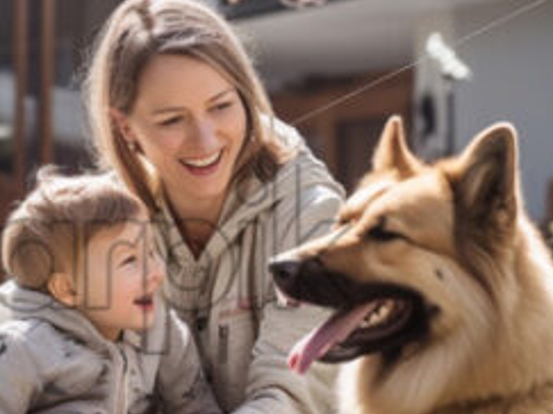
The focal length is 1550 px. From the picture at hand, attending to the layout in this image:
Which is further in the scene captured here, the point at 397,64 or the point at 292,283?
the point at 397,64

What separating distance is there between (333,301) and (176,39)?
1.07 m

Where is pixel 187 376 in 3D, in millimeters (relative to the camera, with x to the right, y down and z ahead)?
(-217, 416, 3790)

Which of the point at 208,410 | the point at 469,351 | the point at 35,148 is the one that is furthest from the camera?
the point at 35,148

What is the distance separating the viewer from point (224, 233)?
3.97 meters

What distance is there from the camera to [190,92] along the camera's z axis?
393cm

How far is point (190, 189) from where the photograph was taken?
401cm

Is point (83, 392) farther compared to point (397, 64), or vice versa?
point (397, 64)

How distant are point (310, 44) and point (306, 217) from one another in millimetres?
10932

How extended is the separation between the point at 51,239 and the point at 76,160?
23.1ft

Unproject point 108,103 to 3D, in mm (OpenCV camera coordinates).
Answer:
(-449, -277, 4121)

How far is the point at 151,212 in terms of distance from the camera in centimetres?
409

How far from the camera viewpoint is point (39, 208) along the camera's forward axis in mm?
3544

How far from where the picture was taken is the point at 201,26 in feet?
13.2

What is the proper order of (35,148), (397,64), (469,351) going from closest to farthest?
1. (469,351)
2. (35,148)
3. (397,64)

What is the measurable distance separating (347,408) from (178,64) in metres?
1.05

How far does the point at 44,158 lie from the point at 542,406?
734 centimetres

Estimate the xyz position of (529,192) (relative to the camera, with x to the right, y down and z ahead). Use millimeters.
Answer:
(2153, -122, 13581)

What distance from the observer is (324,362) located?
326 cm

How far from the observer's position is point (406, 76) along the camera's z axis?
15.8 metres

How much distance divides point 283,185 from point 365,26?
1036 centimetres

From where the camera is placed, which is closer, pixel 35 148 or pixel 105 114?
pixel 105 114

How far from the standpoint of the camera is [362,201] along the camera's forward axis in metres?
3.31
